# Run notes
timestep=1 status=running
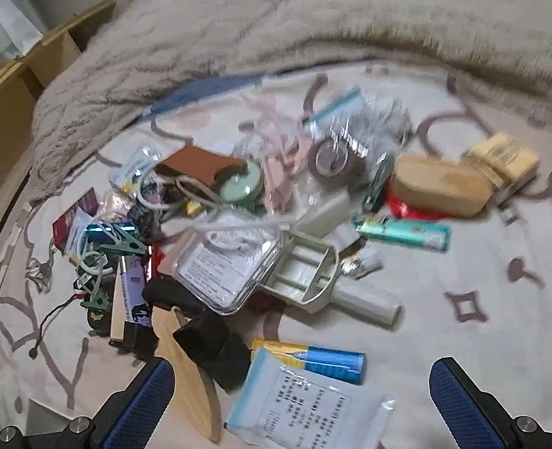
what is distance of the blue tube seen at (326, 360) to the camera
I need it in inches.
7.1

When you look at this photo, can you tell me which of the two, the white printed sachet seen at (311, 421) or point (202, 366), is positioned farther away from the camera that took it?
point (202, 366)

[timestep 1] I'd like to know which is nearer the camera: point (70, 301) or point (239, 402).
point (239, 402)

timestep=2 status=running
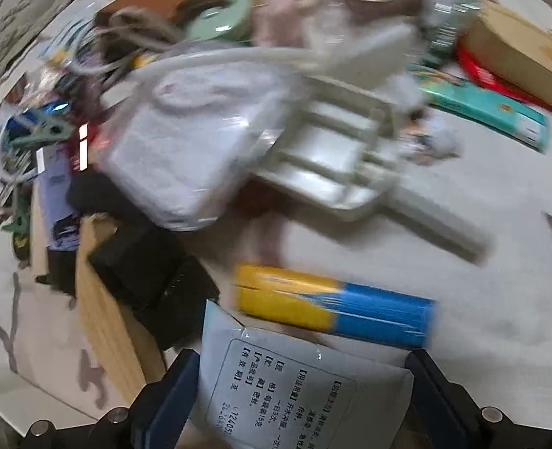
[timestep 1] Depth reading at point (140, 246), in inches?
11.2

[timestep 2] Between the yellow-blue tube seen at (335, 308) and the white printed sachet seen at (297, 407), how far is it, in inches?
1.6

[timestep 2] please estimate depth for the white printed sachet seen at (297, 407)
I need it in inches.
3.7

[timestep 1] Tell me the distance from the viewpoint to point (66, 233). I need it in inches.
14.1

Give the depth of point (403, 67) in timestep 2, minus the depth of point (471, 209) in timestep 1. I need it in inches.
-3.3

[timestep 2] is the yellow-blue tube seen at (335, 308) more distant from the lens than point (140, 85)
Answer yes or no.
no

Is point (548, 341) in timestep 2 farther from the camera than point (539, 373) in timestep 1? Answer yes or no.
no

